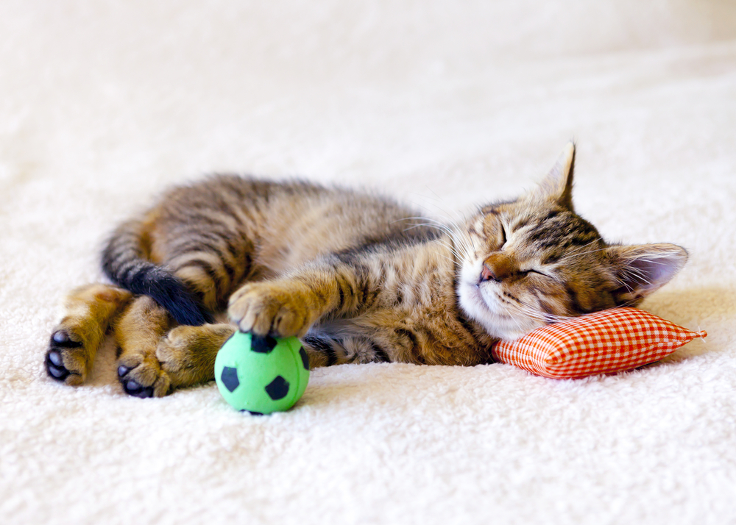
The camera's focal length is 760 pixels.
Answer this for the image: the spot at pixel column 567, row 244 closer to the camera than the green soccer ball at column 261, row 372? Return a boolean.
false
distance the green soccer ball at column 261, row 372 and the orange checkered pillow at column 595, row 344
16.3 cm
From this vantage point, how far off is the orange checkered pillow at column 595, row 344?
37.3 cm
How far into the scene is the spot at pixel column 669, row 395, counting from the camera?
35.9 cm
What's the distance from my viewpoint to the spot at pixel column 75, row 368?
37.6 cm
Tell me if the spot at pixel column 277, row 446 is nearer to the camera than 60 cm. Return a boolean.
true
